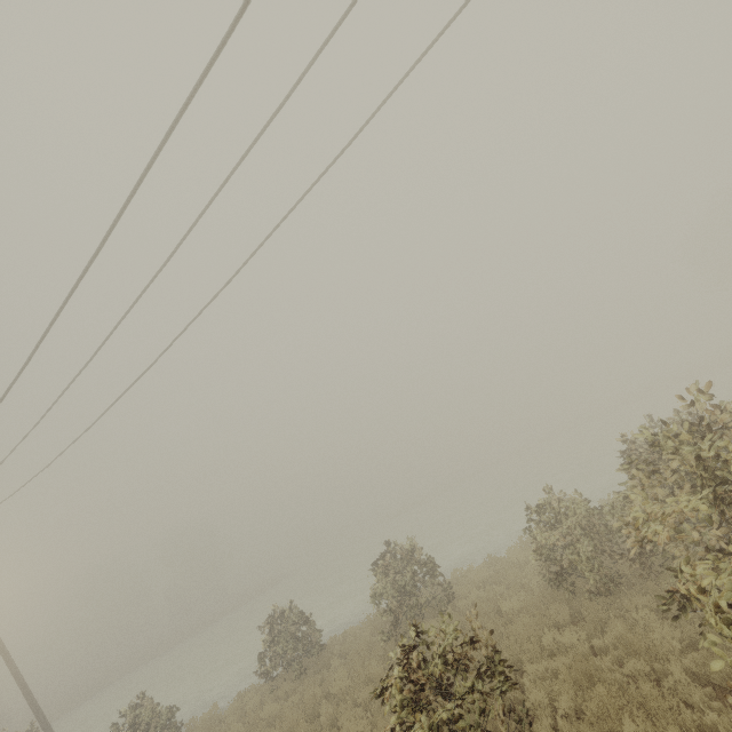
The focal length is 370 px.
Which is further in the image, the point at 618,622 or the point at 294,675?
the point at 294,675

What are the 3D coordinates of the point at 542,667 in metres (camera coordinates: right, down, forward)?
(3.53, 6.02, 7.31)

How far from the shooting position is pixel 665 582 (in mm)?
7969

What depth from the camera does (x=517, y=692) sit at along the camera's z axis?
7016mm

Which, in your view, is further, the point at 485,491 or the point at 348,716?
the point at 485,491

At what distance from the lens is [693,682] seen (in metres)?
5.83

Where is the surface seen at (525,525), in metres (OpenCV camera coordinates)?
(8.79, 8.79, 20.17)

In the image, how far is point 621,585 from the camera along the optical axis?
891 cm

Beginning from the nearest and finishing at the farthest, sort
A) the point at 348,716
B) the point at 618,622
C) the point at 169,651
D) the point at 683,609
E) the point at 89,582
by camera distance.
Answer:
the point at 683,609, the point at 618,622, the point at 348,716, the point at 169,651, the point at 89,582

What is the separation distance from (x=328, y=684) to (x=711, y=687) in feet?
32.8

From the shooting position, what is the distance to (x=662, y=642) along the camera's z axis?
644 cm

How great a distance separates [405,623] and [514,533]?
32.2 feet

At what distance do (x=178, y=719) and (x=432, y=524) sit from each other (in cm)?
2820

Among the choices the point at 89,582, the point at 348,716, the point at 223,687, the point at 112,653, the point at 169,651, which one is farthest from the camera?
the point at 112,653

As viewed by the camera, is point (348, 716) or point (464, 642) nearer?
point (464, 642)

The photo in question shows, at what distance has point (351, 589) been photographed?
88.9 ft

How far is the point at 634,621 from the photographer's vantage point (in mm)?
7617
